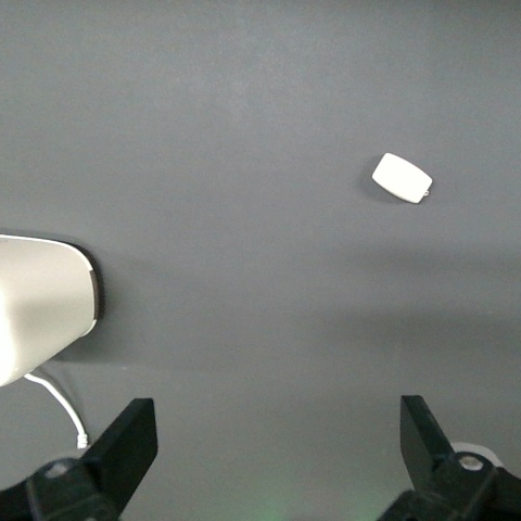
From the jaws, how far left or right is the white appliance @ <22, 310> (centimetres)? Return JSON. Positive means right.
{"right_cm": -28.0}
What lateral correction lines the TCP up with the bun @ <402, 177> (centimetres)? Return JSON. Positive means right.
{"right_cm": 11.8}
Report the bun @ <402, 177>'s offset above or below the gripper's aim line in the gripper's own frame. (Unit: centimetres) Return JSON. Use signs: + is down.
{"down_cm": -13.3}
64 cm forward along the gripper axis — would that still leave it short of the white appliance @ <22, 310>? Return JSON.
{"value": false}
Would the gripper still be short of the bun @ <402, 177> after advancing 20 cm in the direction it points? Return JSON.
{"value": true}
